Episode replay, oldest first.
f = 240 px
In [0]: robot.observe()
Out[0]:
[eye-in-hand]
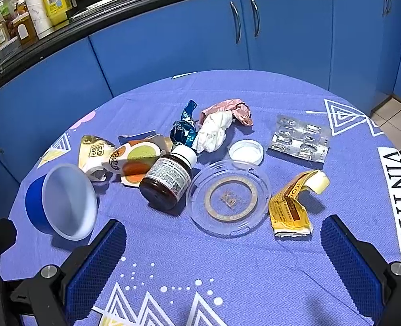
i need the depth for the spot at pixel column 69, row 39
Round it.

Around 41 cm

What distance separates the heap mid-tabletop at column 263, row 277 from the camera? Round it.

Around 19 cm

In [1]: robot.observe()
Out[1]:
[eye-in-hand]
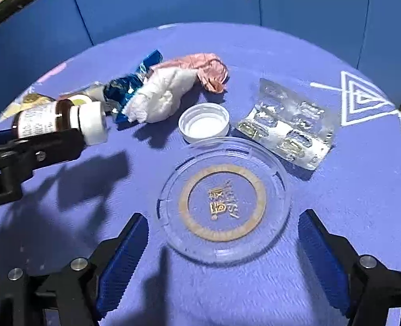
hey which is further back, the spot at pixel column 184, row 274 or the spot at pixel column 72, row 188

The spot at pixel column 72, row 188

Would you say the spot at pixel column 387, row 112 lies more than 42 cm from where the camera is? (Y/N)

N

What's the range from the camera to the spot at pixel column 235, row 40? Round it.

Around 29 cm

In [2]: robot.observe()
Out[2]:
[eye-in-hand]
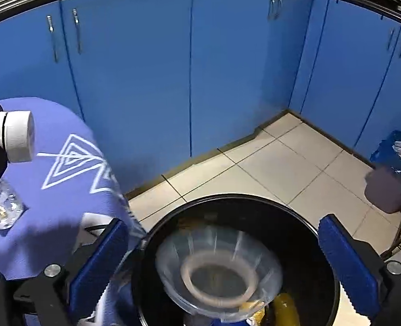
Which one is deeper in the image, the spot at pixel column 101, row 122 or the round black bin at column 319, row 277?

The spot at pixel column 101, row 122

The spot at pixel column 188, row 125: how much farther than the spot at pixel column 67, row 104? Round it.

Around 35 cm

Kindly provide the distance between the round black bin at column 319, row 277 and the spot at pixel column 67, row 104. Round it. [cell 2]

Around 64 cm

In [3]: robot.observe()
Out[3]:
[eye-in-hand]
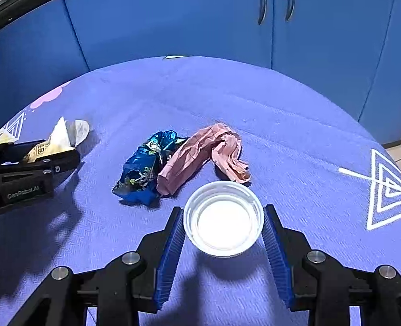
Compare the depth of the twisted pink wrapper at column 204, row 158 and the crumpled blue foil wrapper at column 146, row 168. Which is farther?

The twisted pink wrapper

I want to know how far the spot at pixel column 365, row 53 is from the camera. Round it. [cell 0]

Around 78 cm

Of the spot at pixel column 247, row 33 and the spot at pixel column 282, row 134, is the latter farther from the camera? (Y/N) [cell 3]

N

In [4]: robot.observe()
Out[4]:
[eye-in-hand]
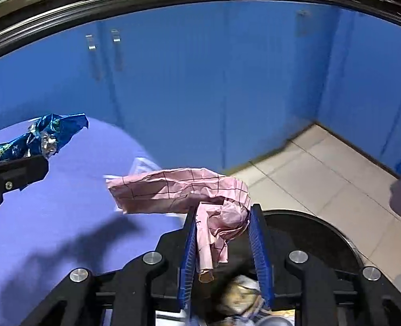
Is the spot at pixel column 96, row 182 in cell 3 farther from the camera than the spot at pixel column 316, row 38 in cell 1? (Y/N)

N

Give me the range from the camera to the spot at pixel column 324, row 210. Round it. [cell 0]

Around 22 cm

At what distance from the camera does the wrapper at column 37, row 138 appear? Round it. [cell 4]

Around 14 cm

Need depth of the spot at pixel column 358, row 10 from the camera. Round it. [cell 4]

Around 78 cm

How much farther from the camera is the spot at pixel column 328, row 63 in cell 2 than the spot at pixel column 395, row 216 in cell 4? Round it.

17 cm

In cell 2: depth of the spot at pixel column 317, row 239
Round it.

Around 25 cm

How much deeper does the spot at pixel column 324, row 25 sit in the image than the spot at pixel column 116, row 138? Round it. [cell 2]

Around 19 cm

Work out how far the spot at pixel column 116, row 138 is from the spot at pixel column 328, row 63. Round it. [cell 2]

Around 102 cm

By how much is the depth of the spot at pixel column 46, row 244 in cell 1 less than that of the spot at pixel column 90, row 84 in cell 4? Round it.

38 cm

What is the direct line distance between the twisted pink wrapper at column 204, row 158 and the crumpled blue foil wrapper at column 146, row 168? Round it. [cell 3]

Around 5 cm

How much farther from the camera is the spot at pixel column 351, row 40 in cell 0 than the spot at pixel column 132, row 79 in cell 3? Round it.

40 cm

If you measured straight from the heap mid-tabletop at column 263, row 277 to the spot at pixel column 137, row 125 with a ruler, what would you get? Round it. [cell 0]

Around 30 cm

